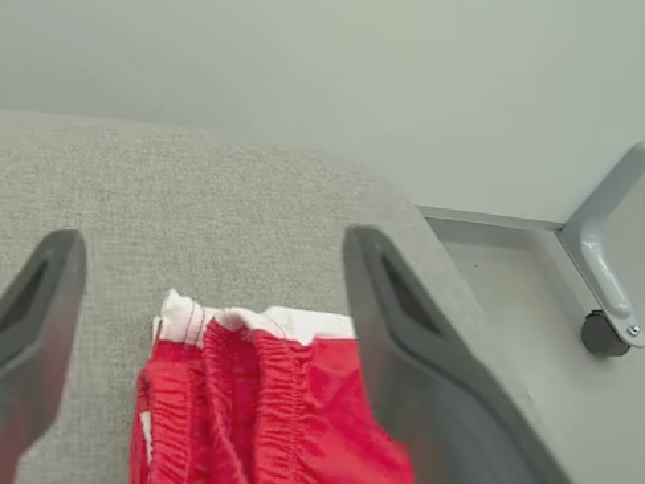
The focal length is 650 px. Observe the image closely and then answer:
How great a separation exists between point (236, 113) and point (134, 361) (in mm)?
552

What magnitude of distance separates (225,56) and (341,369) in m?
0.533

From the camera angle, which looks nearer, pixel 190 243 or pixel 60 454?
pixel 60 454

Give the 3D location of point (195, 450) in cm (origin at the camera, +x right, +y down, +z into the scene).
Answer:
(-4.4, 7.1, 22.4)

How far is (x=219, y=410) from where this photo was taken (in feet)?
0.765

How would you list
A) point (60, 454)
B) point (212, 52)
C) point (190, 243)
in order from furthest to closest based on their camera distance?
point (212, 52)
point (190, 243)
point (60, 454)

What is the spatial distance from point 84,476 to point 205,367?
0.202 ft

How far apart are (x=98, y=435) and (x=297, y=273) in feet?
0.471

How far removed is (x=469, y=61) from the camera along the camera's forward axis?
2.725ft

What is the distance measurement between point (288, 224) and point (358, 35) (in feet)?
1.436

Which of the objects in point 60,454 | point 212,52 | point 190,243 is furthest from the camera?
point 212,52

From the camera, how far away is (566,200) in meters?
1.093

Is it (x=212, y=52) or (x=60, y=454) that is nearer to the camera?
(x=60, y=454)

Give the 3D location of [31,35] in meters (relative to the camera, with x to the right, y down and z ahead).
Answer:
(-0.303, -0.217, 0.631)

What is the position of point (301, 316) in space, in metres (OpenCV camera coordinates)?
(-0.010, 0.031, 0.279)

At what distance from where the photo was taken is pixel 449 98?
0.868 meters

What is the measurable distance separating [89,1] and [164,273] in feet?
1.419

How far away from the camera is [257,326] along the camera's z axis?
25.9 centimetres

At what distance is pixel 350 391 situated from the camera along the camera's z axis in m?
0.269

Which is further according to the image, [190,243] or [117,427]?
[190,243]

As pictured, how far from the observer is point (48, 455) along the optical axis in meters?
0.235

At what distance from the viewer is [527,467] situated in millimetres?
75

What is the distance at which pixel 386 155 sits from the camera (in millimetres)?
917
